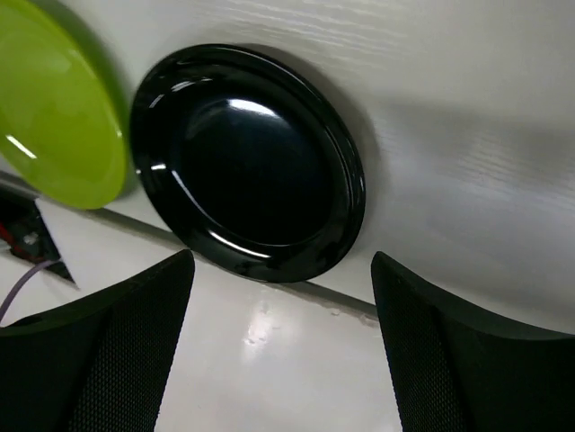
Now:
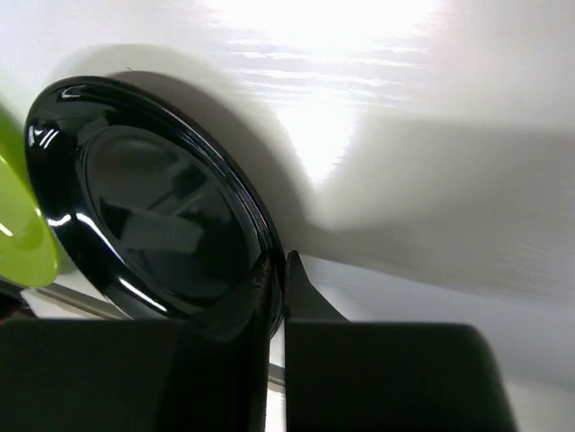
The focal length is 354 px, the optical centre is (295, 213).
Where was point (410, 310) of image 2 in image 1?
[394, 217]
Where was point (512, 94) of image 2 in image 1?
[489, 59]
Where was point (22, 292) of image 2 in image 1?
[39, 199]
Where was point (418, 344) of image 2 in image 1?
on the gripper
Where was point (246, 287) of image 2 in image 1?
on the gripper
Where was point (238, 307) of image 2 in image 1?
on the gripper
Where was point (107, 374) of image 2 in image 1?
on the gripper
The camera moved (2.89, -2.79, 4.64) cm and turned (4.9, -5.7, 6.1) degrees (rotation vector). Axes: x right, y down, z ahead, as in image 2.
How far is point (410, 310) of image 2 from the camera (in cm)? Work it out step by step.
In image 1: (394, 217)
Lens distortion: small
Without the rotation = (394, 217) rotated by (-4.9, 5.7, -6.1) degrees = (435, 235)
Disparity in y = 235 - 310 = -75 px
Pixels from centre = 235 - 213 = 22 px
Depth = (focal length * move down - pixels from centre * move ahead) / disparity = (354 * (-2.79) - 22 * 4.64) / (-75) = (-987.66 - 102.08) / (-75) = -1089.74 / (-75) = 14.5 cm
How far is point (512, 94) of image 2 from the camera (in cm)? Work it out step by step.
In image 1: (489, 59)
Lens distortion: small
Without the rotation = (489, 59) rotated by (-4.9, 5.7, -6.1) degrees = (513, 64)
Disparity in y = 64 - 94 = -30 px
Pixels from centre = 64 - 213 = -149 px
Depth = (focal length * move down - pixels from centre * move ahead) / disparity = (354 * (-2.79) - (-149) * 4.64) / (-30) = (-987.66 - (-691.36)) / (-30) = -296.3 / (-30) = 9.9 cm
